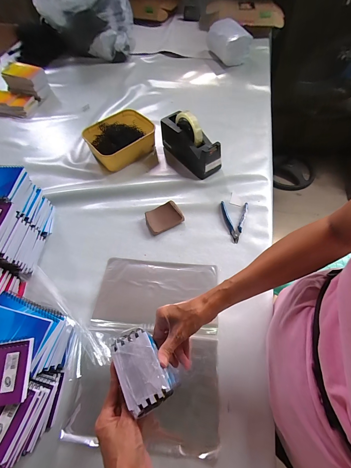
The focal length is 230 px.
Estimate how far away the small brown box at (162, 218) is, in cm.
58.5
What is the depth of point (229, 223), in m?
0.567
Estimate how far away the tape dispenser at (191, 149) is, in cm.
65.9
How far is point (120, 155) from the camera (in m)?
0.684
